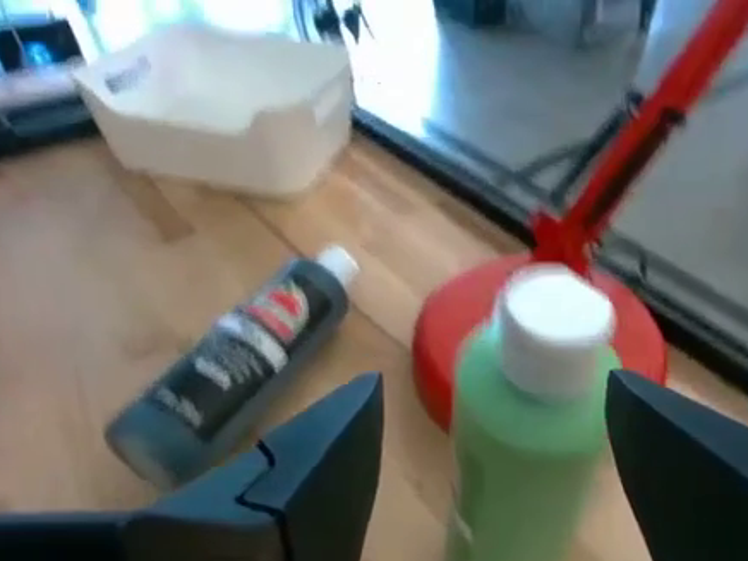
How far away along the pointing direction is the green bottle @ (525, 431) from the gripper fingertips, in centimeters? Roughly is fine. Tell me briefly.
To be level with the green bottle @ (525, 431), the gripper must still advance 3cm.
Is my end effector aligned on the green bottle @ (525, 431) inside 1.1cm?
no
